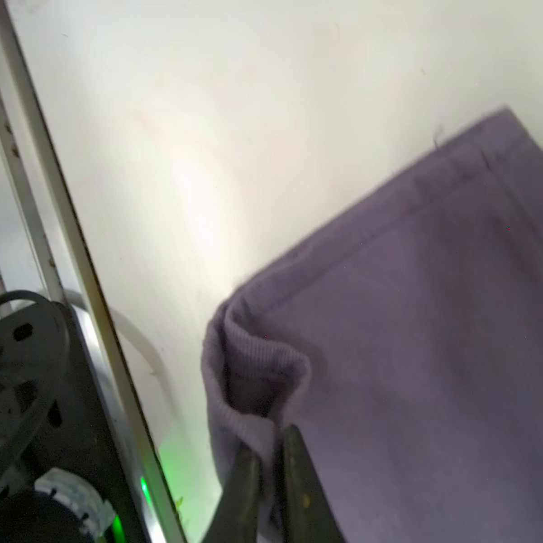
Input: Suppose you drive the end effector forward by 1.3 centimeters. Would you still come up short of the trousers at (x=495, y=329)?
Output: yes
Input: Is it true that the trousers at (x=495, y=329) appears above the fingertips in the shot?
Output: yes
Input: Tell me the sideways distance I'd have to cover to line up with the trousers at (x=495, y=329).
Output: 87 millimeters right
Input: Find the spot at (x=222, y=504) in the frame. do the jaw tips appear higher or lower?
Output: higher
